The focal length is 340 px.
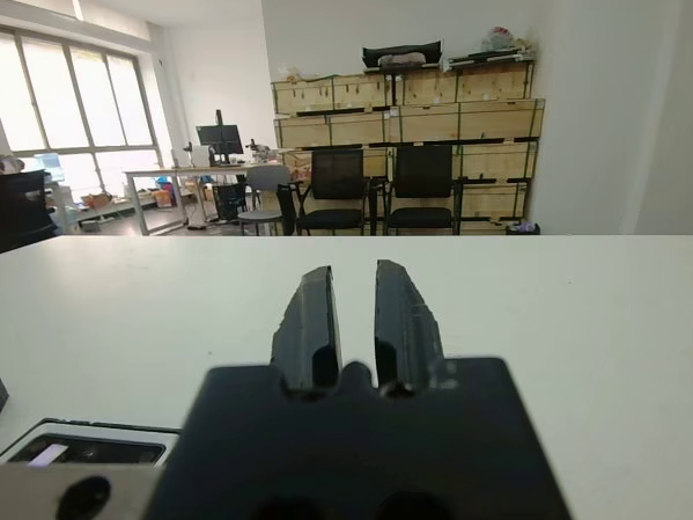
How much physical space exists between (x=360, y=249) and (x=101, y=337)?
402 millimetres

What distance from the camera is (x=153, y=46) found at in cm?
445.6

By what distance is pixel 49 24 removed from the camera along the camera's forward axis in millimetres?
3429

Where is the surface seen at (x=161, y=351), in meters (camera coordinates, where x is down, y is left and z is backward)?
(0.087, 0.175, -0.329)

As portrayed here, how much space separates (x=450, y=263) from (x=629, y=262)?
263 mm

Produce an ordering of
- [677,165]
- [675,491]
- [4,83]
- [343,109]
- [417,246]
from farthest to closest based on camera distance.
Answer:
1. [4,83]
2. [343,109]
3. [677,165]
4. [417,246]
5. [675,491]

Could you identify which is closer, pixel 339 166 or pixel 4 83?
pixel 339 166

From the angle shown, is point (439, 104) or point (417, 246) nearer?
point (417, 246)

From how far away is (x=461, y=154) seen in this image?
247.3cm

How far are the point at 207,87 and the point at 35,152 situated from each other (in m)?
1.849

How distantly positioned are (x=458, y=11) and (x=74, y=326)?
10.663 ft

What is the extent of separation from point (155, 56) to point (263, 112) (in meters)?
1.669

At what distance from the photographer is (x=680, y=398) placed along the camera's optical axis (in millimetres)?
221

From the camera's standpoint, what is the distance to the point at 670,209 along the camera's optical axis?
2.042 metres

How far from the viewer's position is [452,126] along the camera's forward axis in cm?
249.0

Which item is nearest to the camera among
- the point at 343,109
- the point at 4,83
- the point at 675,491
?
the point at 675,491

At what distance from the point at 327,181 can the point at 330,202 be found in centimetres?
14.3

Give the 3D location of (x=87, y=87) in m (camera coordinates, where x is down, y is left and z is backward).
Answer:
(-1.923, 2.895, -4.067)

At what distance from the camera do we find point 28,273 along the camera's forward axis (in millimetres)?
615

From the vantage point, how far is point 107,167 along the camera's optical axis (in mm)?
4202

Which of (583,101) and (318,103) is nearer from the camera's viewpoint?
(583,101)

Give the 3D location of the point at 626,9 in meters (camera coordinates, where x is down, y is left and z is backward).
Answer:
(-1.477, -1.648, -1.980)

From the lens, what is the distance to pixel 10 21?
10.339 feet
